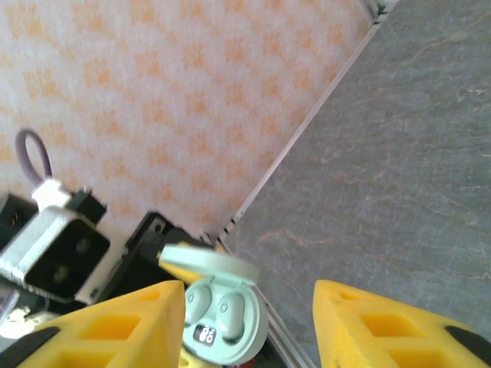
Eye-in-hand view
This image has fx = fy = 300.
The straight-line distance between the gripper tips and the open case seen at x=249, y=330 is 6.4 centimetres.
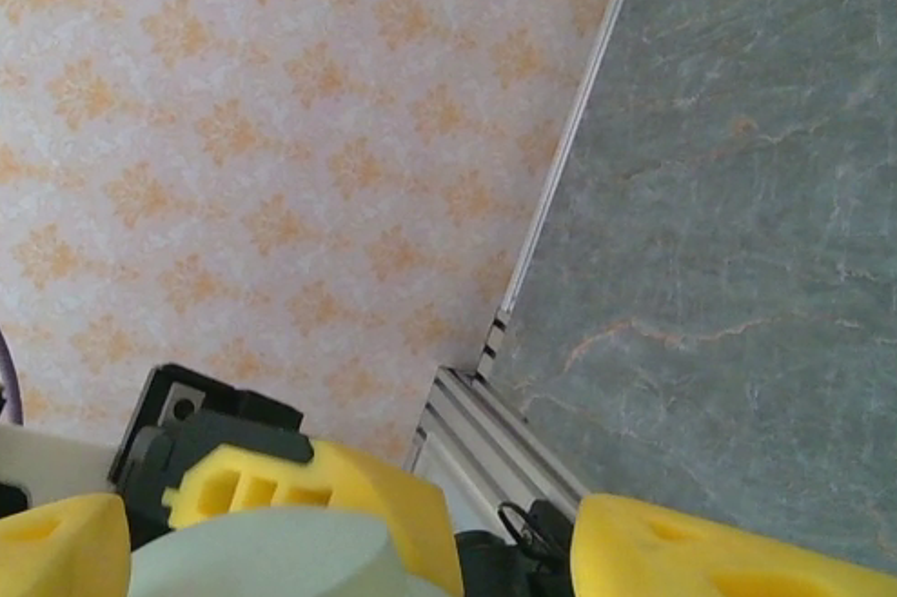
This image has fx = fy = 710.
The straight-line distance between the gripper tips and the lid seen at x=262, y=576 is 1.3 centimetres.
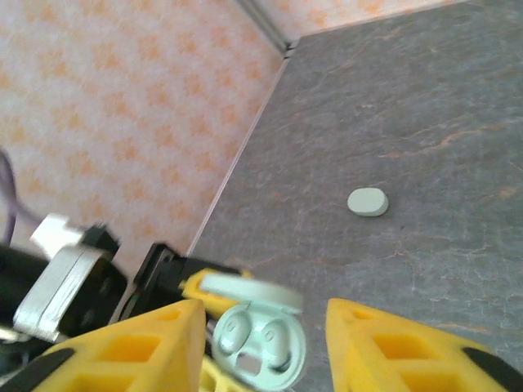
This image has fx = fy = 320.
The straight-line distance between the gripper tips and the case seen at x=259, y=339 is 9.2 centimetres.
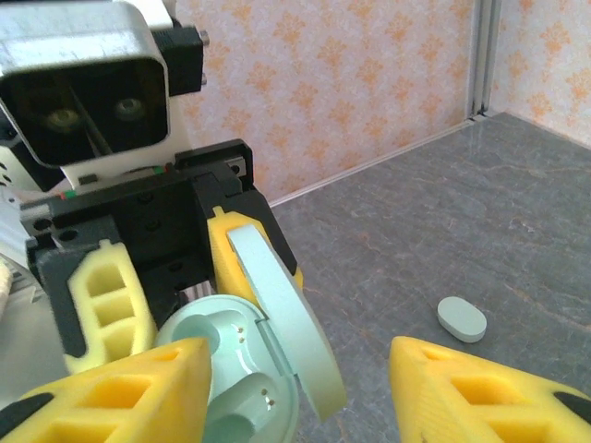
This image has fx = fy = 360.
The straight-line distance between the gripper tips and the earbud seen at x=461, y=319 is 40.0 centimetres.
